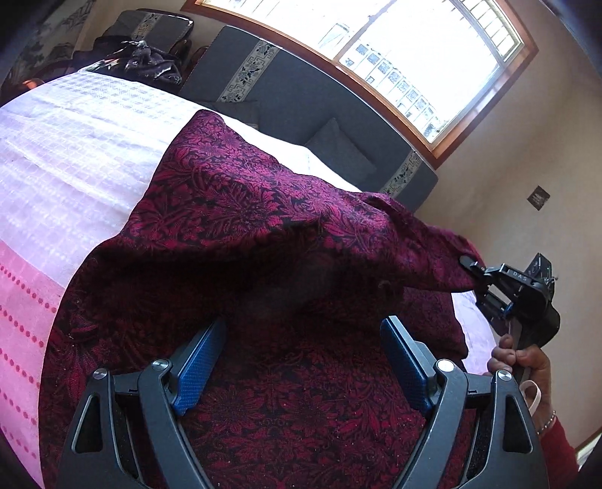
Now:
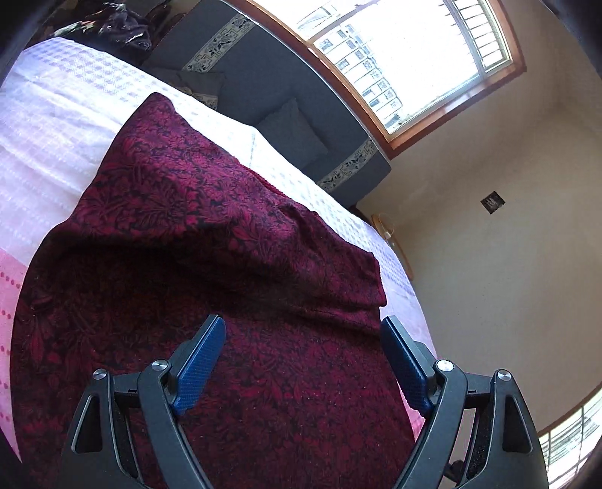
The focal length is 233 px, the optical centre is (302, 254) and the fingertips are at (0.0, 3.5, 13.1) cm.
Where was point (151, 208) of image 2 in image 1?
[222, 215]
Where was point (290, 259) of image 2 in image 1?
[393, 250]
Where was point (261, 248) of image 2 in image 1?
[360, 242]
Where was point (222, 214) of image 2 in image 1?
[309, 210]
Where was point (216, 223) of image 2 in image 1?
[305, 220]
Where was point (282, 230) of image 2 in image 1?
[377, 221]
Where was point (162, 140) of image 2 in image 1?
[219, 151]
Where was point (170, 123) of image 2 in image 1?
[224, 137]
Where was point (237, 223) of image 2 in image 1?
[328, 219]
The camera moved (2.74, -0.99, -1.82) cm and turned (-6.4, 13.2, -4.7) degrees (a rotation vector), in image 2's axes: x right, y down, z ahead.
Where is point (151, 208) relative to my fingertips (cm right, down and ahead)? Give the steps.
In image 1: (222, 215)
Lens distortion: too large to triangulate
Depth by eye ≈ 11.8 cm
Right of the camera ≈ -9.2 cm
Down from the camera ≈ -2.8 cm
Offset = (right, down, depth) - fingertips = (-9.2, -2.8, 11.8) - (0.0, 3.5, 13.1) = (-9.2, -6.3, -1.3) cm
Would closing now pinch that exact spot? no
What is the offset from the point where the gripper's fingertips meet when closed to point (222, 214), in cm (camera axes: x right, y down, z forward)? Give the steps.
In image 1: (309, 210)
Lens distortion: too large to triangulate
Depth by eye ≈ 15.8 cm
Right of the camera ≈ -5.7 cm
Down from the camera ≈ -2.9 cm
Offset = (right, down, depth) - fingertips = (-5.7, -2.9, 15.8) - (0.0, 3.5, 13.1) = (-5.7, -6.4, 2.7) cm
Would closing now pinch that exact spot? no
